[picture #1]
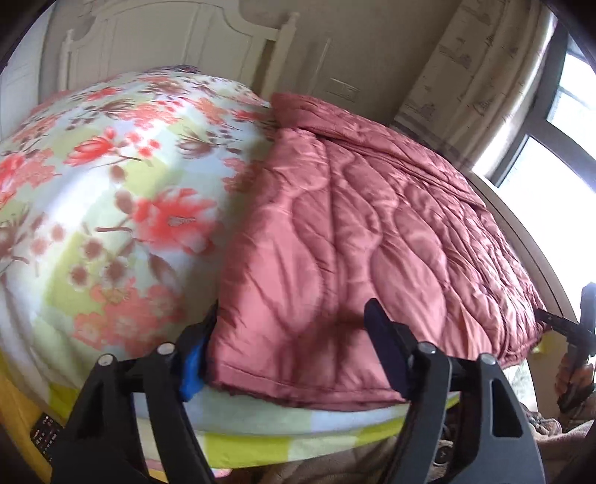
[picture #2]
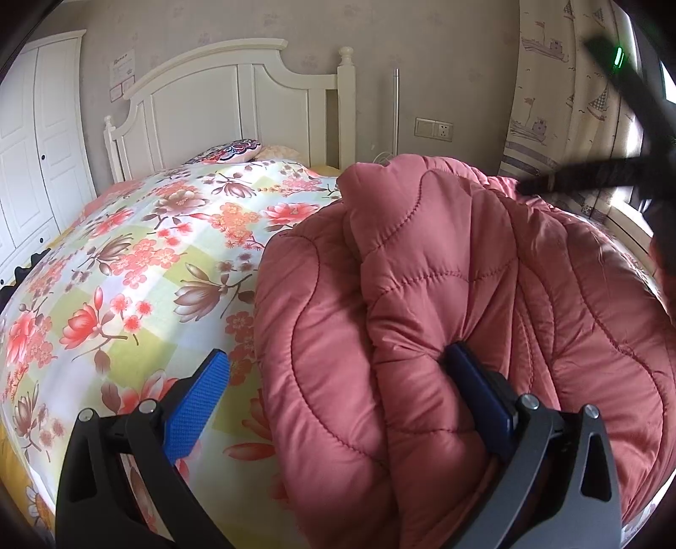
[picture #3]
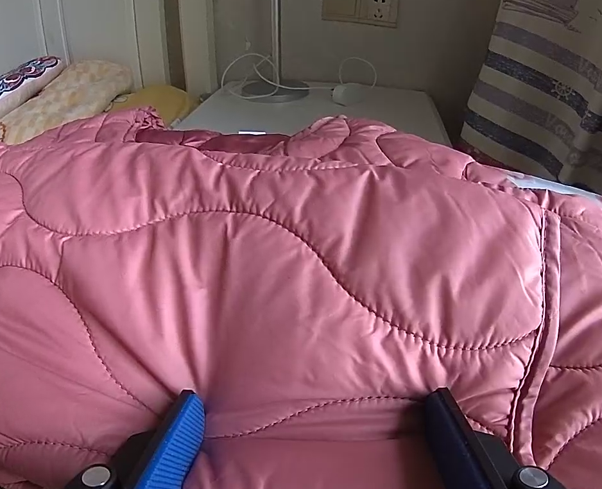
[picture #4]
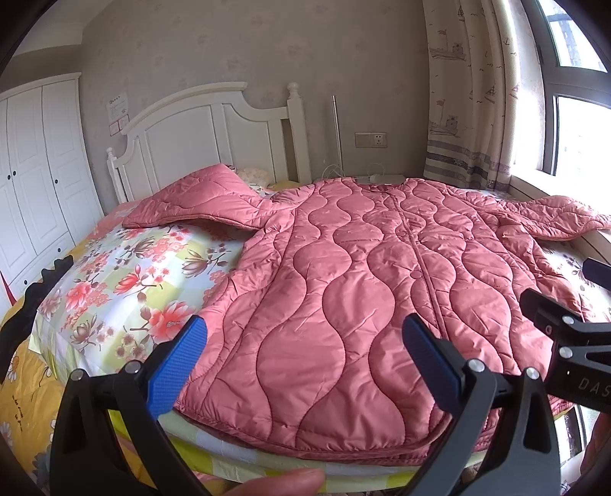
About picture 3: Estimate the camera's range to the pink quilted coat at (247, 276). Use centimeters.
Around 11.1 centimetres
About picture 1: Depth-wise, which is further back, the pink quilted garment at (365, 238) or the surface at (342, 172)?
The surface at (342, 172)
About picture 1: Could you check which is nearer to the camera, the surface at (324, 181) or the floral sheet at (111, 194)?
The floral sheet at (111, 194)
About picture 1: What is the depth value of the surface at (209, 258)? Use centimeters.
Around 15.1 centimetres
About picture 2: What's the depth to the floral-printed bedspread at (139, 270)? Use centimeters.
Around 20.2 centimetres
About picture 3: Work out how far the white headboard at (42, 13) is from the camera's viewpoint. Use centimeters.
Around 79.6 centimetres
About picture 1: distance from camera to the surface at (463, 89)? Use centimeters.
Around 61.3 centimetres
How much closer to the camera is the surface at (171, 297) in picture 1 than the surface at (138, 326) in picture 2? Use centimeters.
4.6 centimetres
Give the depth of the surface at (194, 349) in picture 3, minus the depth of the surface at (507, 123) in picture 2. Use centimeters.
-74.5 centimetres
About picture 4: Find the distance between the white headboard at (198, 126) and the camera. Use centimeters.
Around 114.2 centimetres
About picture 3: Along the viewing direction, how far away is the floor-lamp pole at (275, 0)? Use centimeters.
Around 75.7 centimetres
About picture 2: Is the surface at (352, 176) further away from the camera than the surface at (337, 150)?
No
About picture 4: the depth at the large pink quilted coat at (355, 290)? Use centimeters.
Around 25.0 centimetres
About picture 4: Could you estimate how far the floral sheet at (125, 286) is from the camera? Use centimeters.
Around 29.1 centimetres
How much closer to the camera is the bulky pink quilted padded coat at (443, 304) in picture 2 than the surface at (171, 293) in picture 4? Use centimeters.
21.2 centimetres
